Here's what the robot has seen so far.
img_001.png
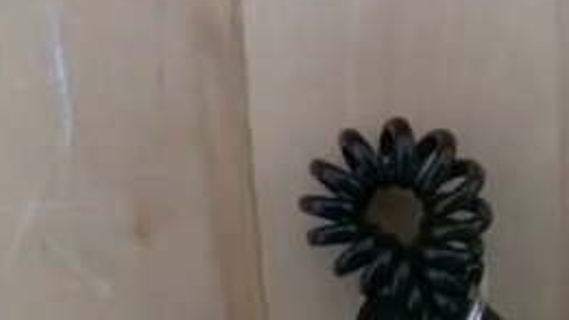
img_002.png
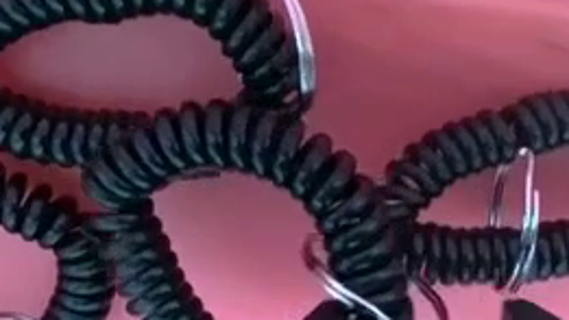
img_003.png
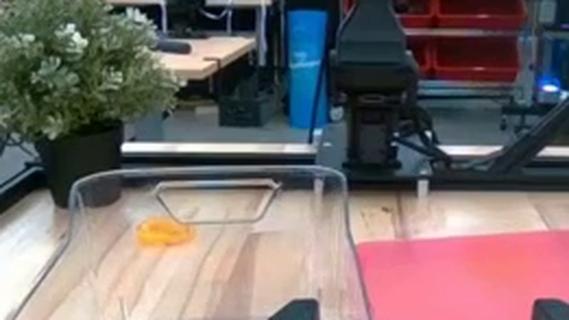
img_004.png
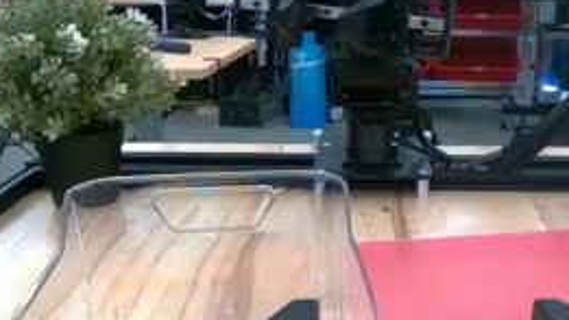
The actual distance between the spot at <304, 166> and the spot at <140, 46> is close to 23.8 centimeters.
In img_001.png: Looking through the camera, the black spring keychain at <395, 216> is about 9.5 centimeters away.
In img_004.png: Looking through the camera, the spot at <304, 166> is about 83.5 centimeters away.
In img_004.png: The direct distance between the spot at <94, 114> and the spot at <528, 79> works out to 311.1 centimeters.
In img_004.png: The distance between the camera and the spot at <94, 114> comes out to 68.7 centimeters.
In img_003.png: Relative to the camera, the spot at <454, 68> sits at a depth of 358.6 centimeters.
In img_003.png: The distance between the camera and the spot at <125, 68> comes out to 68.7 centimeters.
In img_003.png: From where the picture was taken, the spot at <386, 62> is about 71.3 centimeters away.
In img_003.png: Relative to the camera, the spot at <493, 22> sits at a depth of 351.3 centimeters.
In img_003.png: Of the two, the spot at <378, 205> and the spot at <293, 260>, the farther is the spot at <378, 205>.
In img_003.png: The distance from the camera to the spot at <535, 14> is 357.4 centimeters.
